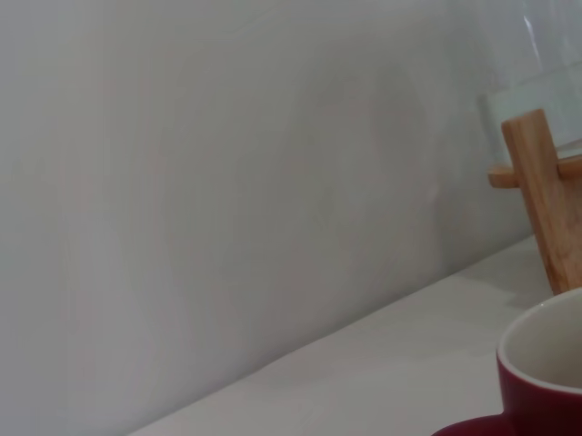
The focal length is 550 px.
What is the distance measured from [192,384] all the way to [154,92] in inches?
9.68

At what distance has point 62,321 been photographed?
42.8 cm

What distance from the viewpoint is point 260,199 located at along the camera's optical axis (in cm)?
49.3

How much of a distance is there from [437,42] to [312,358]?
1.112 ft

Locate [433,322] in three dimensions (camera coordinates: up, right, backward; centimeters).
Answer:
(-8.3, 12.2, -45.6)

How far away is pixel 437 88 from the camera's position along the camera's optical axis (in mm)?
564

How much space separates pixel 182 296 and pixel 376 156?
0.747 ft

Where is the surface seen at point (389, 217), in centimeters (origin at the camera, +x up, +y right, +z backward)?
(0.3, 10.3, -54.4)

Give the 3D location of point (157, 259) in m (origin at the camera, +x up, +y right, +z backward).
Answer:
(-0.032, -0.105, -0.458)

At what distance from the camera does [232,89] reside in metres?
0.482

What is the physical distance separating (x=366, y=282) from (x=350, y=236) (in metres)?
0.047

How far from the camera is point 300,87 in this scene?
0.507 meters

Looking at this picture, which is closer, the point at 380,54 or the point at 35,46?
the point at 35,46

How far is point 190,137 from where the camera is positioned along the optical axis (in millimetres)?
467

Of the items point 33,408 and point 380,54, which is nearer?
point 33,408

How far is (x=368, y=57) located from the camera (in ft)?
1.752

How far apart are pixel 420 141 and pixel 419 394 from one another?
0.934ft

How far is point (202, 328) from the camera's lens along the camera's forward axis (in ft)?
1.553

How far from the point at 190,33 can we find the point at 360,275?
268 millimetres

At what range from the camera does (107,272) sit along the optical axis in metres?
0.441
